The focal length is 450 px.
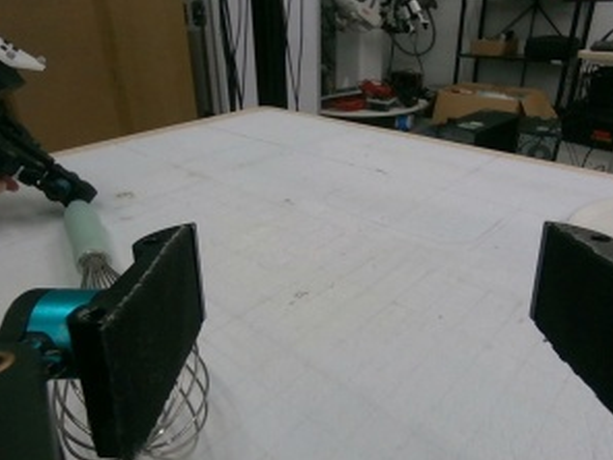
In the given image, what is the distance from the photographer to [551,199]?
392 mm

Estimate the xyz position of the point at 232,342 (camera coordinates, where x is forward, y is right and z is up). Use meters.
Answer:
(0.241, -0.039, -0.060)

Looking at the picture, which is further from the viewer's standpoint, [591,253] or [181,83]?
[181,83]

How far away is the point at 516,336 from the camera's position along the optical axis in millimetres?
238

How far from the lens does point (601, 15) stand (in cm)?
259.6

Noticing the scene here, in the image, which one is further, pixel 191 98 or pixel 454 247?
pixel 191 98

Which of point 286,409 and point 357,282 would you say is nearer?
point 286,409

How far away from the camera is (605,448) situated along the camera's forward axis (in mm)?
177

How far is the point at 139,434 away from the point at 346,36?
3.333 meters

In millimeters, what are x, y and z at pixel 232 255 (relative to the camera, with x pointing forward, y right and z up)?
(322, -52, -18)

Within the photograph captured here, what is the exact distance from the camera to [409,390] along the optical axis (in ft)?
0.683

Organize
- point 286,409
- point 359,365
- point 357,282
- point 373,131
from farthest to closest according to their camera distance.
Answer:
point 373,131, point 357,282, point 359,365, point 286,409

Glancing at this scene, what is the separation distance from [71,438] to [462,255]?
0.252 meters

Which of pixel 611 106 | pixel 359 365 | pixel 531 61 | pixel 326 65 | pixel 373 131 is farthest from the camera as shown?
pixel 326 65

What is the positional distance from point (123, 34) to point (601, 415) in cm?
203.4

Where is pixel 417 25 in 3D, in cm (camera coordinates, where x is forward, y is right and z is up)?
(297.4, 73.9, 136.1)

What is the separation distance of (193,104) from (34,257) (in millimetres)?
1943

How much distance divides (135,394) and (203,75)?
2.311 meters

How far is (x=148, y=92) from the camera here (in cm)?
196.2

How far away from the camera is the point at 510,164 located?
481mm

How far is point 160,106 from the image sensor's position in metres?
2.022

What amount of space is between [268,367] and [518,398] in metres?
0.119

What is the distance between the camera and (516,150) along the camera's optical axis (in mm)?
1720
